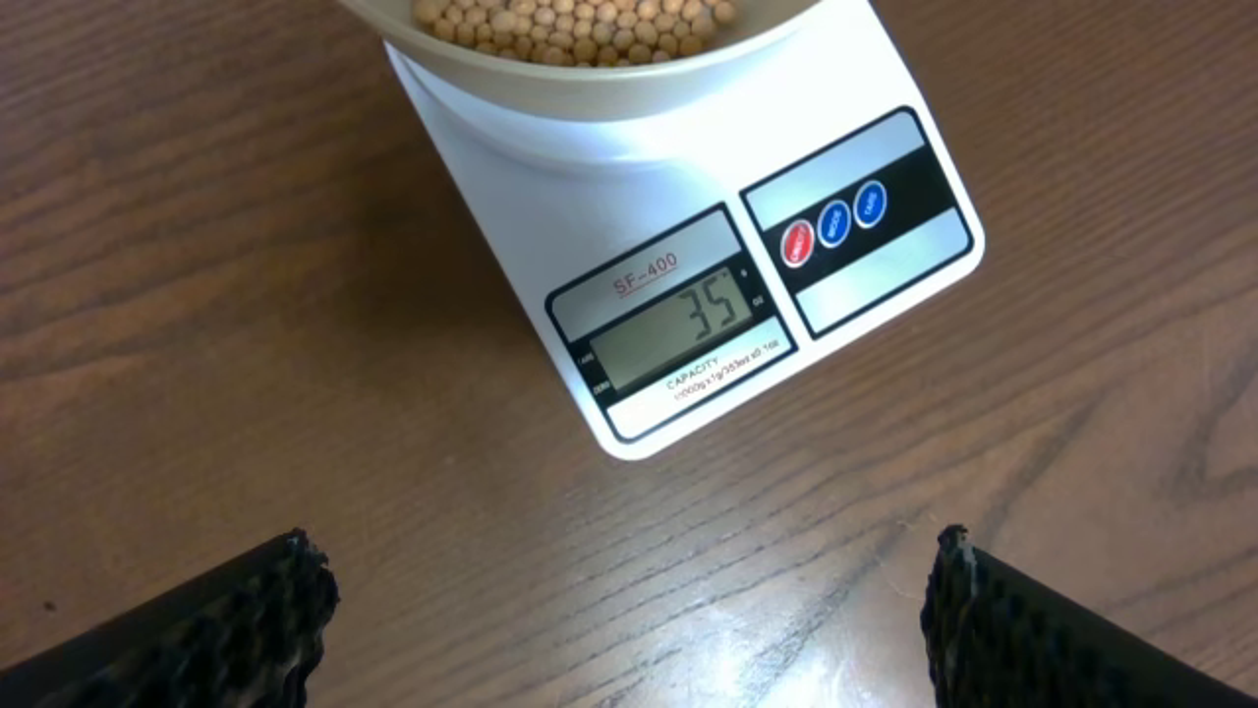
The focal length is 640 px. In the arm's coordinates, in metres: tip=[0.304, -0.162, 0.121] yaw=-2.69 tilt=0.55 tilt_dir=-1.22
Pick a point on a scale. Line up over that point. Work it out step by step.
Scale: at (718, 233)
Going straight down, the gripper lands at: (607, 488)
Offset right in the image ≈ 0.035 m
Offset up in the image ≈ 0.085 m
Image right, in the arm's axes = (cos(yaw), sin(yaw)) = (cos(-2.69), sin(-2.69)) = (-0.900, -0.436)
Image up, in the arm's axes = (-sin(yaw), cos(yaw)) = (0.436, -0.900)
Move = offset right · image right + offset up · image up = 0.035 · (-0.900, -0.436) + 0.085 · (0.436, -0.900) = (0.006, -0.092) m
New position = tip + move = (0.304, -0.162) + (0.006, -0.092) = (0.310, -0.254) m
Distance to move = √(0.006² + (-0.092)²) = 0.092 m
Lined up to begin with (within 0.02 m)? 0.092 ≥ 0.02, so no
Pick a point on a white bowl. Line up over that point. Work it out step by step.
White bowl: at (571, 95)
Going straight down, the gripper lands at: (607, 488)
Offset right in the image ≈ -0.012 m
Offset up in the image ≈ 0.094 m
Image right, in the arm's axes = (cos(yaw), sin(yaw)) = (cos(-2.69), sin(-2.69)) = (-0.900, -0.436)
Image up, in the arm's axes = (-sin(yaw), cos(yaw)) = (0.436, -0.900)
Move = offset right · image right + offset up · image up = -0.012 · (-0.900, -0.436) + 0.094 · (0.436, -0.900) = (0.052, -0.079) m
New position = tip + move = (0.304, -0.162) + (0.052, -0.079) = (0.356, -0.241) m
Distance to move = √(0.052² + (-0.079)²) = 0.095 m
Lined up to begin with (within 0.02 m)? 0.095 ≥ 0.02, so no
